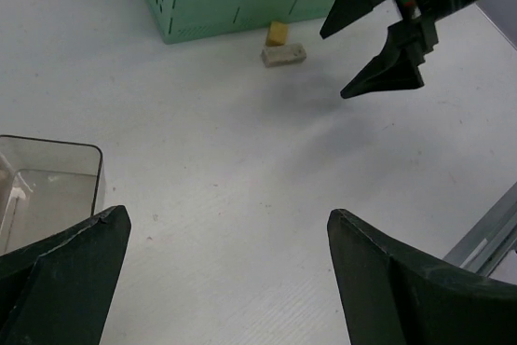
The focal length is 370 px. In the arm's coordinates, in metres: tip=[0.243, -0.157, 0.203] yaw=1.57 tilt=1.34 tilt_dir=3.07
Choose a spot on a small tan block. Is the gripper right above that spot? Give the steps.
Small tan block: pixel (278, 31)
Going straight down, the gripper lands at: (171, 286)
Gap right in the image ≈ 0.102 m
Gap up in the image ≈ 0.302 m
Image right, in the arm's axes = (cos(yaw), sin(yaw)) = (cos(1.57), sin(1.57)) = (0.001, 1.000)
Image up, in the arm's axes = (-sin(yaw), cos(yaw)) = (-1.000, 0.001)
Move = gap right * image right + gap up * image up = 0.102 * (0.001, 1.000) + 0.302 * (-1.000, 0.001) = (-0.302, 0.102) m
New position = tip + move = (0.243, -0.157) + (-0.302, 0.102) = (-0.059, -0.055) m
Distance to move = sqrt((-0.302)^2 + 0.102^2) = 0.319 m
Lined up (within 0.02 m)? 0.319 >= 0.02, so no
